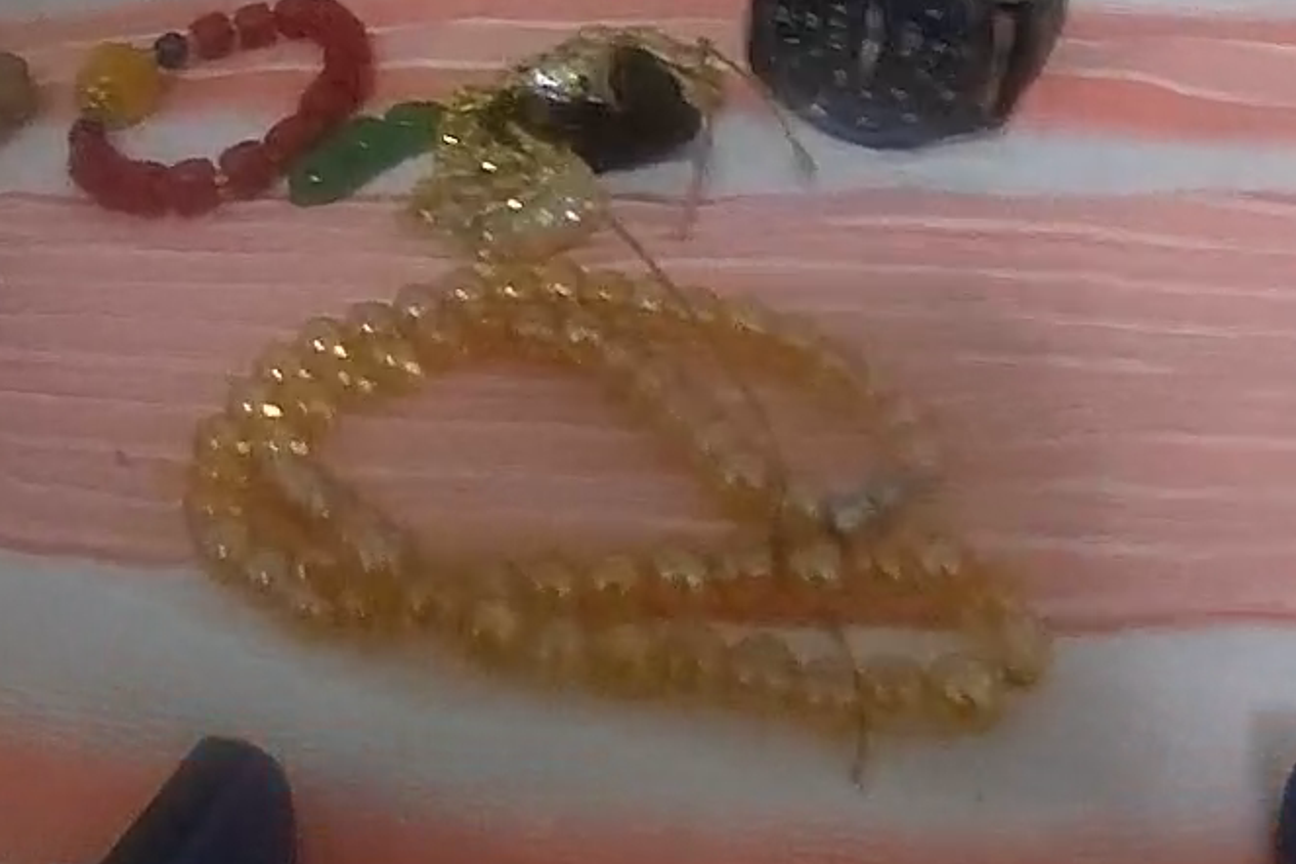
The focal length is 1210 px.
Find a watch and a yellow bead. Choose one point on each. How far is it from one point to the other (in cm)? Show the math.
Watch: at (902, 32), depth ~ 18.5 cm
Yellow bead: at (120, 77), depth ~ 20.7 cm
Difference in the image plane ~ 15.0 cm
Depth difference = 20.7 - 18.5 = 2.2 cm
Distance = sqrt(difference in the image plane**2 + depth difference**2) = sqrt(15.0**2 + 2.2**2) = 15.2 cm
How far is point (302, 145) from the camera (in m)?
0.19
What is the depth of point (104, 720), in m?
0.12
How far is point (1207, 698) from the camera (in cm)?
11.9
